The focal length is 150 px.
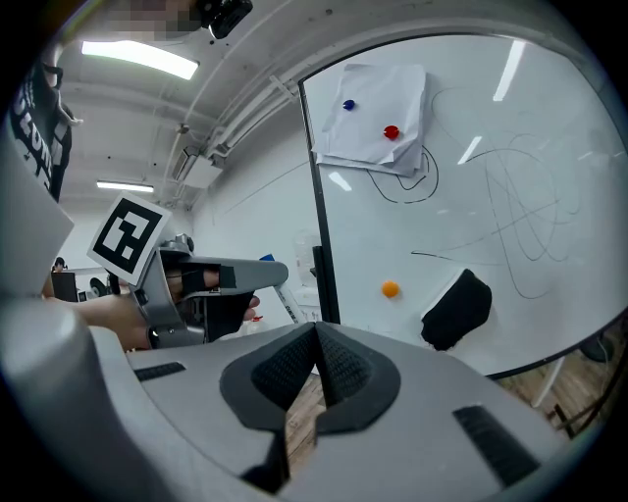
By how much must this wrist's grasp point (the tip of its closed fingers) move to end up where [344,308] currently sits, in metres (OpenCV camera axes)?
(0.069, 0.070, 0.188)

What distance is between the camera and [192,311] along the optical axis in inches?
4.66

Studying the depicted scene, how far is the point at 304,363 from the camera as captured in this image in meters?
0.085

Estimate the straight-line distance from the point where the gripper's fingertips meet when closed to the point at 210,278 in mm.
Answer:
89

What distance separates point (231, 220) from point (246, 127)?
59.82 inches

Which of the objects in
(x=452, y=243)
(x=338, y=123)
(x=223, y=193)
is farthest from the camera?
(x=223, y=193)

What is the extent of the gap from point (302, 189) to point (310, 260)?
32.35 inches

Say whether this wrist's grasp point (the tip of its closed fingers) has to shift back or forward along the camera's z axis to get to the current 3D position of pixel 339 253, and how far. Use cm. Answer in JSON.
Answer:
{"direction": "forward", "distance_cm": 19.2}

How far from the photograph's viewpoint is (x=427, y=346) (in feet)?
0.673

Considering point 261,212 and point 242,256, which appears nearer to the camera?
point 261,212

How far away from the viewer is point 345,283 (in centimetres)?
29.3

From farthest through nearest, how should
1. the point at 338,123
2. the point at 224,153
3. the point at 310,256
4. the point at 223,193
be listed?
the point at 223,193
the point at 224,153
the point at 310,256
the point at 338,123

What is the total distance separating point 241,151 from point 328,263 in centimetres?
299.4

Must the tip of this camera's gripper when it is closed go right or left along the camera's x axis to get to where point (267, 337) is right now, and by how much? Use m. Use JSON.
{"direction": "left", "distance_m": 0.021}

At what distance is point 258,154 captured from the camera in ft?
6.577

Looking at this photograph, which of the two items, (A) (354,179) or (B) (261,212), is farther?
(B) (261,212)

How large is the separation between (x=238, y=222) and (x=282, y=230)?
40.76 inches

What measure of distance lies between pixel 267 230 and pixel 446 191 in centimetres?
188.4

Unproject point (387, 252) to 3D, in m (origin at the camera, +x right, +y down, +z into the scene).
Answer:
(0.129, 0.005, 0.250)

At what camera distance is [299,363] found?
0.080 metres

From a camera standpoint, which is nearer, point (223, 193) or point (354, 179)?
point (354, 179)

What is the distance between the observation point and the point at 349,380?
6.0cm

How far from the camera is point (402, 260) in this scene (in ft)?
0.774

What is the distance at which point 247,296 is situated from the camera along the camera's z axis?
156 mm

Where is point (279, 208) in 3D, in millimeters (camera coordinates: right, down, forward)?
(-444, -506, 1756)

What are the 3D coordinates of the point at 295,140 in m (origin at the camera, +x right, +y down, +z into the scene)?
(-0.245, -1.377, 1.617)

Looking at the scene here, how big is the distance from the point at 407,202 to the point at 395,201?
2.1 cm
